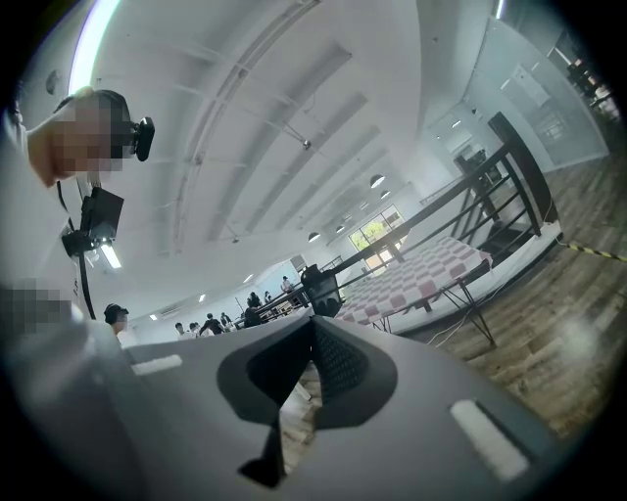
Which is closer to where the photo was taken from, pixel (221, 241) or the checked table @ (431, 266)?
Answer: Pretty sure it's the checked table @ (431, 266).
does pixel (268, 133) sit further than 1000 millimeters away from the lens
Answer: yes
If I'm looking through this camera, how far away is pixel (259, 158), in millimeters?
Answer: Estimated at 2915 millimeters.
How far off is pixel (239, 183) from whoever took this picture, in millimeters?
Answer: Pixel (239, 183) sits about 3379 millimeters away.
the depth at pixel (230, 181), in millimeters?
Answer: 3266 millimeters or so.
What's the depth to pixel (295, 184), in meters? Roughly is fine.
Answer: It's roughly 4.80 meters from the lens.
